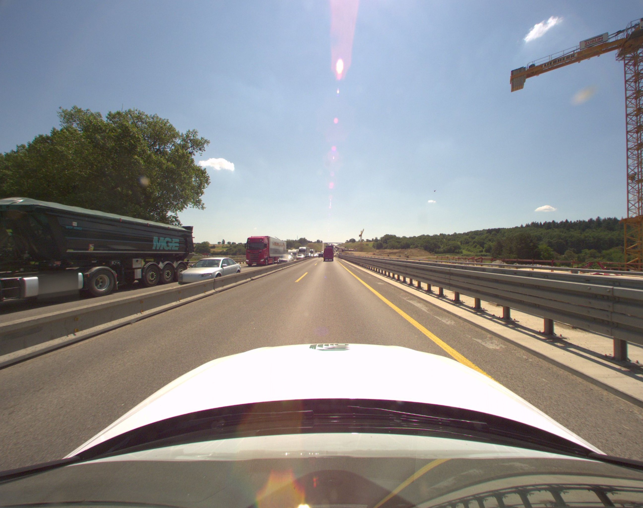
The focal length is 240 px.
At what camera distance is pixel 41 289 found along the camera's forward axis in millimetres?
7297

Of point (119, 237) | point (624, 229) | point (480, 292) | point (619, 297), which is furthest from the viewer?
point (624, 229)

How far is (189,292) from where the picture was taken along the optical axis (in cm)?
790

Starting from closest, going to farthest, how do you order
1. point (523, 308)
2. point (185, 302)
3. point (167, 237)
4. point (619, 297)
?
point (619, 297), point (523, 308), point (185, 302), point (167, 237)

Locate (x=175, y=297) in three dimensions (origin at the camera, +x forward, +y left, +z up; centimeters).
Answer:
(714, 448, -131)

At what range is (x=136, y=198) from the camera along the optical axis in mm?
34641

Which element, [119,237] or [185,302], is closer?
[185,302]

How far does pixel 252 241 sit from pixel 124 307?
1054 inches

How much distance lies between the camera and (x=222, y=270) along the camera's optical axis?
12341 millimetres

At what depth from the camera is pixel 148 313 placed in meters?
5.98

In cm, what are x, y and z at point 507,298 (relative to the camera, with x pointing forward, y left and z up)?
(490, -370, -92)

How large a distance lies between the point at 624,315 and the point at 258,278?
1486 cm

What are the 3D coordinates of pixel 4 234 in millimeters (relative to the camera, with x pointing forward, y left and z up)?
(6439, 8611, 481)

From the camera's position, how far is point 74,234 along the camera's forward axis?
27.5 feet

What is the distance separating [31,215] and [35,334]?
6826 millimetres

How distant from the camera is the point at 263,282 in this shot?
13.2 meters

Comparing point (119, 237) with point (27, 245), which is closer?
point (27, 245)

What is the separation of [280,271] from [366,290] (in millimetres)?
12995

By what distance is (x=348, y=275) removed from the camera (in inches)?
658

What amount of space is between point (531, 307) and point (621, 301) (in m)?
1.32

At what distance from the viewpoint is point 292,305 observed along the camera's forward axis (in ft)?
23.6

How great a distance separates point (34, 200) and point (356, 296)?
37.3 feet
